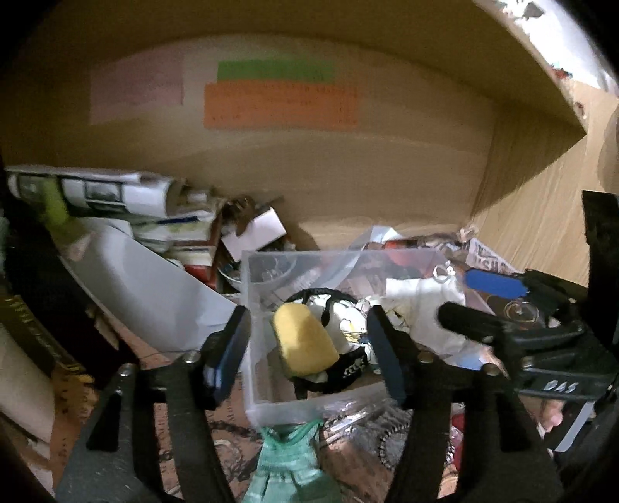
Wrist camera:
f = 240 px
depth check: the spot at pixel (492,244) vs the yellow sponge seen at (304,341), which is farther spot at pixel (492,244)
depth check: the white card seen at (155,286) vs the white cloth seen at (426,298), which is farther white cloth
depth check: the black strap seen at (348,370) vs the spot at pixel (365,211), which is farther spot at pixel (365,211)
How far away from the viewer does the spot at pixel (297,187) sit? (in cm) 33
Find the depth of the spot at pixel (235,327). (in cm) 10
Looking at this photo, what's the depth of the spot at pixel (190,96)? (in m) 0.22
